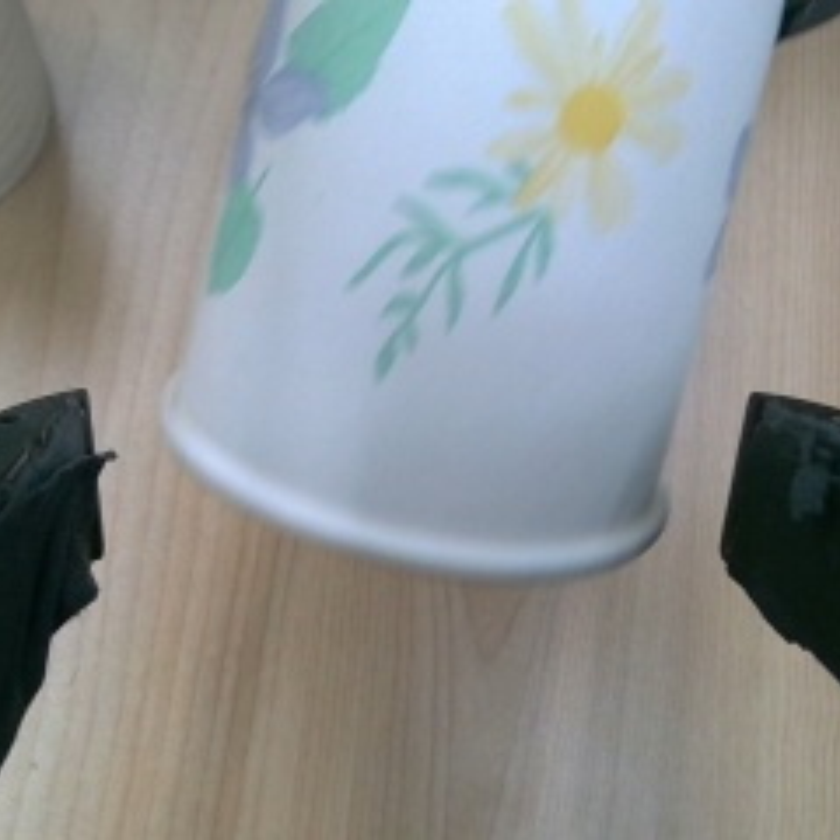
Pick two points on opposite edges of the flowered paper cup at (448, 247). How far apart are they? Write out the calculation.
Real size ≈ 5.3 cm
Opposite edges: (229, 196), (703, 308)
Size in pixels = √((703 - 229)² + (308 - 196)²) = 487 px
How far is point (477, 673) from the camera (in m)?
0.183
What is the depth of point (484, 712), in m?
0.181
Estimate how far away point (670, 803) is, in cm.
18.2
